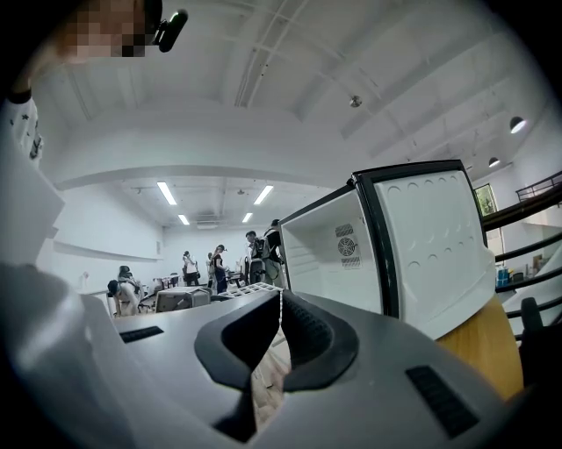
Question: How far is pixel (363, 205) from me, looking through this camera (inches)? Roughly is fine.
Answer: Depth: 11 in.

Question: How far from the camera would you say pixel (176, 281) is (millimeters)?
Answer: The depth is 3579 mm.

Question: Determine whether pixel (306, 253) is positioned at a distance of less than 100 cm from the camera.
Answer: yes

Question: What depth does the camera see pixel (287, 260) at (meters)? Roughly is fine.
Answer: It's about 0.56 m away.

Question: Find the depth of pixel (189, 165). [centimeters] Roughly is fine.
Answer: I'd say 120 cm.

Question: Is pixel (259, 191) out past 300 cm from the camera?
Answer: yes

